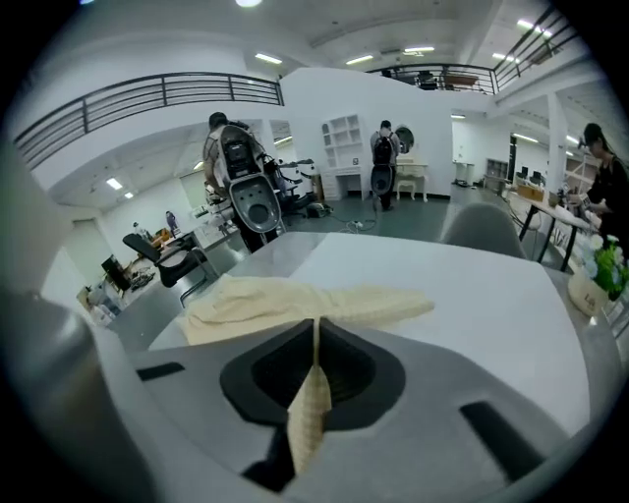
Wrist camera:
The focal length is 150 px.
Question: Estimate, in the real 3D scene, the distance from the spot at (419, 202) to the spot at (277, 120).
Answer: I get 4.22 m.

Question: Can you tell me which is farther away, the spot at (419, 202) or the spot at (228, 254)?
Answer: The spot at (419, 202) is deeper.

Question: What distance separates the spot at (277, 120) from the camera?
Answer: About 3.36 m from the camera.

